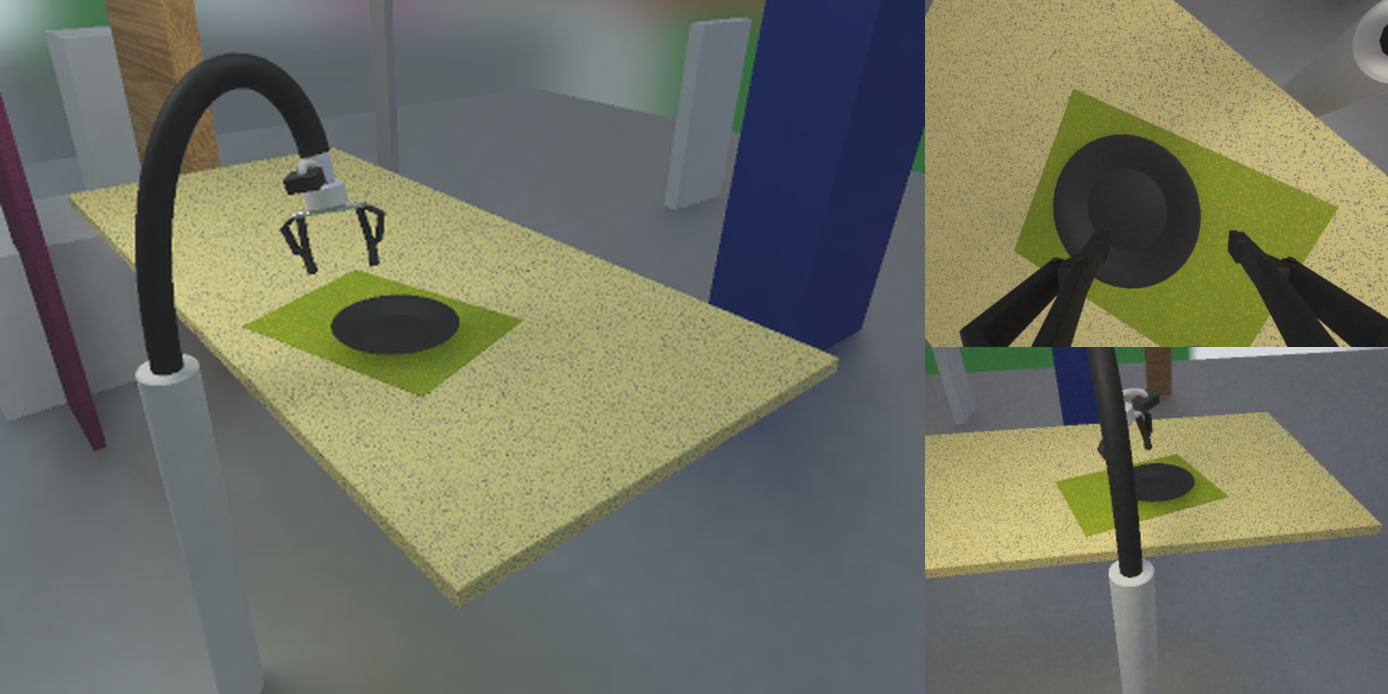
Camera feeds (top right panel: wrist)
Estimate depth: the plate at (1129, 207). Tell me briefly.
The plate at (1129, 207) sits about 27.9 centimeters away.
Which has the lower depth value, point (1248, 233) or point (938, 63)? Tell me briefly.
Point (1248, 233), by the look of it.
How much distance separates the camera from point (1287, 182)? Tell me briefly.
I'd estimate 23.9 centimeters.
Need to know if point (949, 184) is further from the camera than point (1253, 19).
no
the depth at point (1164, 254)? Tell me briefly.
About 26.4 centimeters from the camera.
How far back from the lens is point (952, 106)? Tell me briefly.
Depth: 34.2 centimeters.
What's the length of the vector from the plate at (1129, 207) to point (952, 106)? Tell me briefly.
My estimate is 37.1 centimeters.
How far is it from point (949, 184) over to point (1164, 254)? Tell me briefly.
They're about 41.6 centimeters apart.
